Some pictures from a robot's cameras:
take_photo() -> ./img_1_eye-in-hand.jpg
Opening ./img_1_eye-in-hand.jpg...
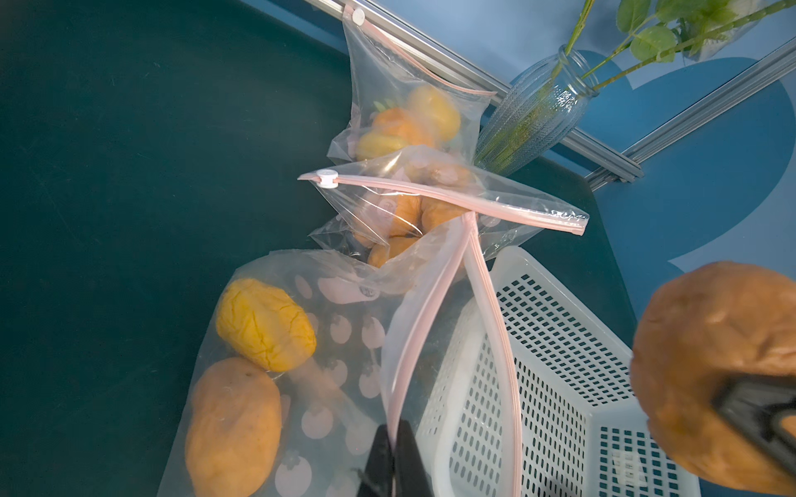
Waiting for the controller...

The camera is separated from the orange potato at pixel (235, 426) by 17.7 cm.
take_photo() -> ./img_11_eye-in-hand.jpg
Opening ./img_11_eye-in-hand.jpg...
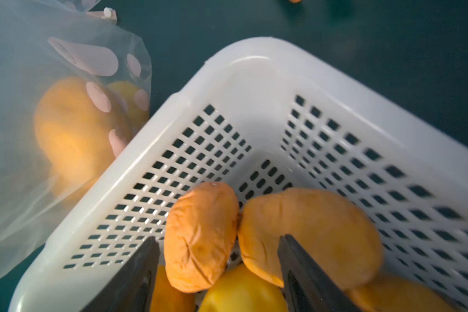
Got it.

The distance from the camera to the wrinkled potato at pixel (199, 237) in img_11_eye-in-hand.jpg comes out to 12.4 cm.
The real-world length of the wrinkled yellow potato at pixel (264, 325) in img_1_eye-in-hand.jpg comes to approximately 7.8 cm.
